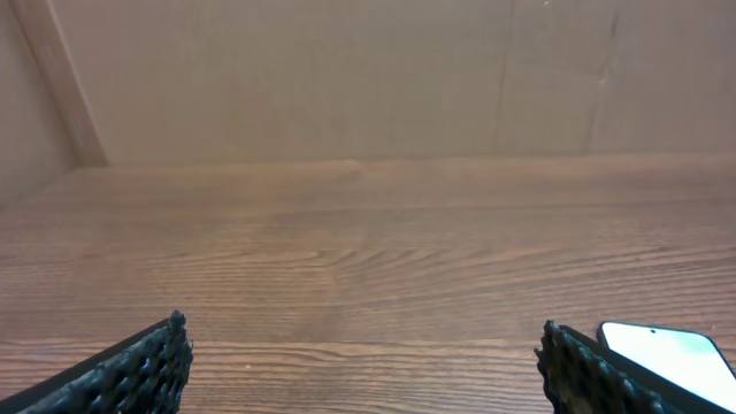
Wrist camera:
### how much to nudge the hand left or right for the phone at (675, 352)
Maybe 0.224 m right.

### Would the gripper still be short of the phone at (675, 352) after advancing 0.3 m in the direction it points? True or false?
False.

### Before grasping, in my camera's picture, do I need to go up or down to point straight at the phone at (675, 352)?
Down in the wrist-cam view.

